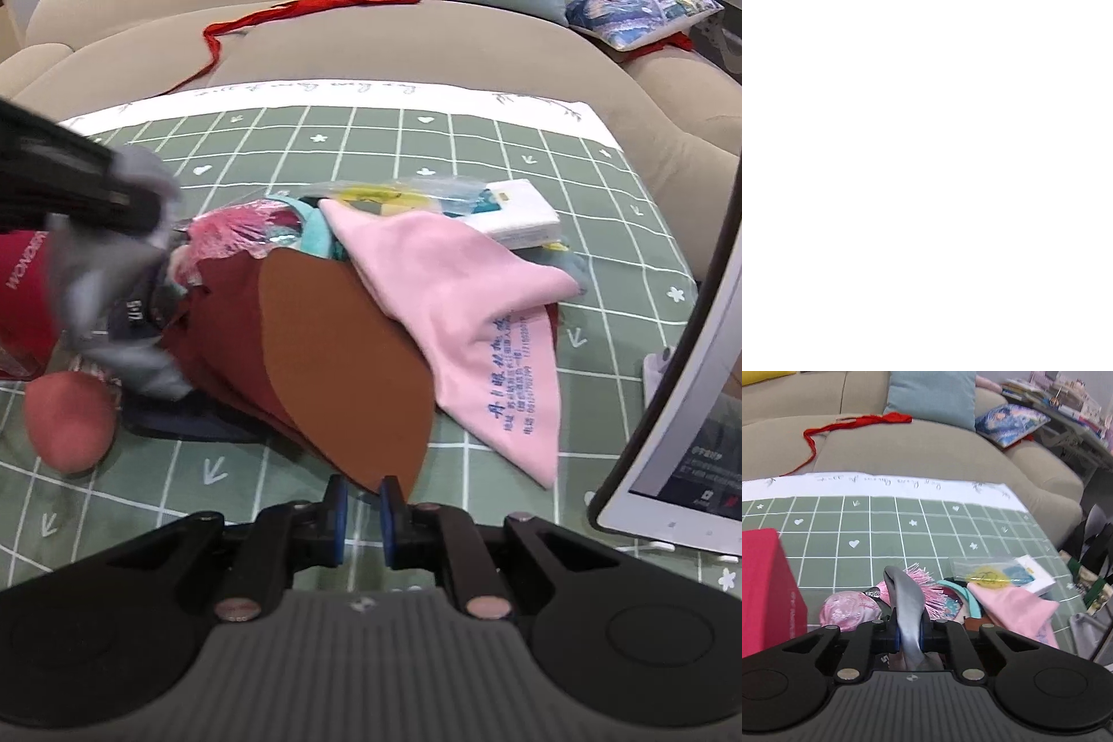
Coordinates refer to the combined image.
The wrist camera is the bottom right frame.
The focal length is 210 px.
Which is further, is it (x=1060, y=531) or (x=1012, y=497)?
(x=1060, y=531)

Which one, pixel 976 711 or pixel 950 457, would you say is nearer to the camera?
pixel 976 711

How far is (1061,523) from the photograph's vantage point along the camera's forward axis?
0.708m

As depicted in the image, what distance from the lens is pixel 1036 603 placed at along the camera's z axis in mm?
245

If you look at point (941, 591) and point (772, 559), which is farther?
point (941, 591)

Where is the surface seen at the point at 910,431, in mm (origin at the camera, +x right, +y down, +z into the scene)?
(-50, -422, 627)

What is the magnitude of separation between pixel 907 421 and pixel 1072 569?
0.840 metres

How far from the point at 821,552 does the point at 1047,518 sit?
0.721 metres

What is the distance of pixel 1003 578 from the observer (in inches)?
9.80

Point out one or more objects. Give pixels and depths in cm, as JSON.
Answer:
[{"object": "grey cloth", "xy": [908, 599], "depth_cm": 12.5}]

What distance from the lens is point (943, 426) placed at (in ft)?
2.500

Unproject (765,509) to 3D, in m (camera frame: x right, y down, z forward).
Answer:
(-0.275, -0.084, 0.284)

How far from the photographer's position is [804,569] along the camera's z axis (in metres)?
0.236

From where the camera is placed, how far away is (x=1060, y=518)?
696 millimetres

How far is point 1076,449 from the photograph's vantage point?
2.880 ft

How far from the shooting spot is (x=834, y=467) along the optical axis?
0.432m

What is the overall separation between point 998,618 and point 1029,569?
0.312 ft

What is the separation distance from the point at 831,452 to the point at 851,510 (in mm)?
272
